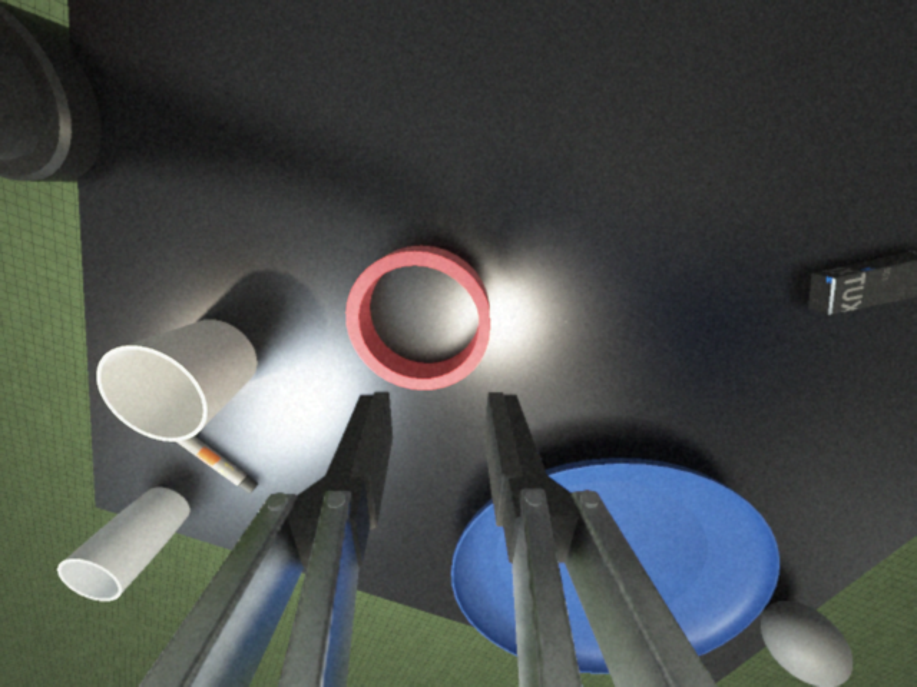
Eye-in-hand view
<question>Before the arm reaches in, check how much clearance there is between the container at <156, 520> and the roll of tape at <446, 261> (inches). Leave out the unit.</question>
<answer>9.9</answer>
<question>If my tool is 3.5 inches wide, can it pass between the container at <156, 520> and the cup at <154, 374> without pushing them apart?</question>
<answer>yes</answer>
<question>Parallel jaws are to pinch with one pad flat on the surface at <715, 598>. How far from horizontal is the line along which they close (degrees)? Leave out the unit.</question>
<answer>69</answer>
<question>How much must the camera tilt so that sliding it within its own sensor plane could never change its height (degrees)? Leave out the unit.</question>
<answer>23</answer>
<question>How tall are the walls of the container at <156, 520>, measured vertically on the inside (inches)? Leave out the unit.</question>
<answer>2.7</answer>
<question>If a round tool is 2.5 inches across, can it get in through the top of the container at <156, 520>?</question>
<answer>no</answer>
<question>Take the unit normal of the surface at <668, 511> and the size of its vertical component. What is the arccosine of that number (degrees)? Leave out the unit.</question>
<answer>0</answer>
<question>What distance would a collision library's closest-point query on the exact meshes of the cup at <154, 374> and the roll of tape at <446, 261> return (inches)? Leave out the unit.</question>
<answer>3.3</answer>
